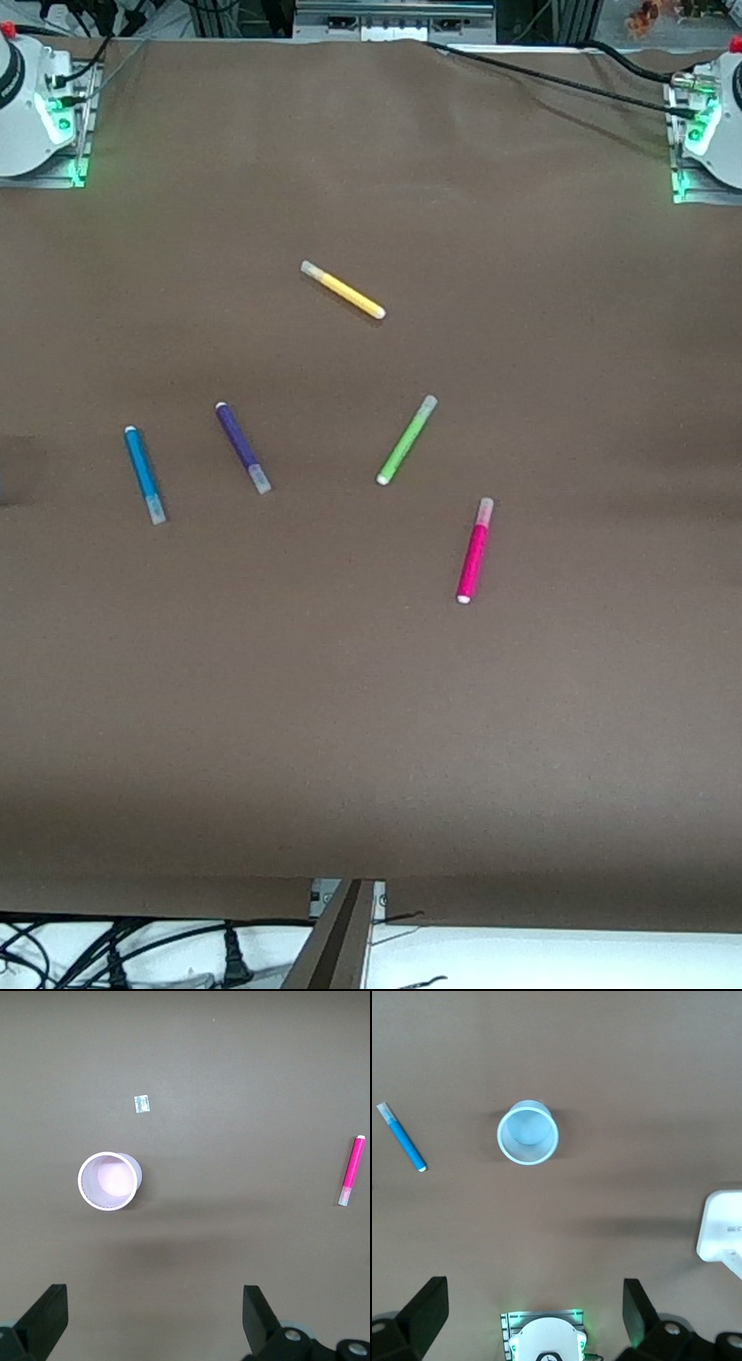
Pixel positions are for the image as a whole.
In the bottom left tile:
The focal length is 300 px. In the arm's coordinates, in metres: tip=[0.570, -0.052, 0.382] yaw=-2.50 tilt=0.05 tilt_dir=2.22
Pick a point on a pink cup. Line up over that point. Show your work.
Pink cup: at (108, 1182)
Going straight down, the gripper lands at: (169, 1184)
Error right in the image ≈ -0.104 m
Error up in the image ≈ 0.011 m
Image right, in the arm's axes = (cos(yaw), sin(yaw)) = (cos(-2.50), sin(-2.50)) = (-0.801, -0.598)
Image up, in the arm's axes = (-sin(yaw), cos(yaw)) = (0.598, -0.801)
Move = error right · image right + error up · image up = -0.104 · (-0.801, -0.598) + 0.011 · (0.598, -0.801) = (0.090, 0.053) m
Goal = tip + move = (0.570, -0.052) + (0.090, 0.053) = (0.660, 0.001) m
Length of the move = √(0.090² + 0.053²) = 0.104 m
Lined up before the move (within 0.02 m)? 0.104 ≥ 0.02, so no
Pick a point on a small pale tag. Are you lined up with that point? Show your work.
Small pale tag: at (142, 1104)
Going straight down, the gripper lands at: (169, 1184)
Error right in the image ≈ -0.044 m
Error up in the image ≈ 0.143 m
Image right, in the arm's axes = (cos(yaw), sin(yaw)) = (cos(-2.50), sin(-2.50)) = (-0.801, -0.598)
Image up, in the arm's axes = (-sin(yaw), cos(yaw)) = (0.598, -0.801)
Move = error right · image right + error up · image up = -0.044 · (-0.801, -0.598) + 0.143 · (0.598, -0.801) = (0.121, -0.088) m
Goal = tip + move = (0.570, -0.052) + (0.121, -0.088) = (0.691, -0.140) m
Length of the move = √(0.121² + (-0.088)²) = 0.150 m
Lined up (within 0.02 m)? 0.150 ≥ 0.02, so no
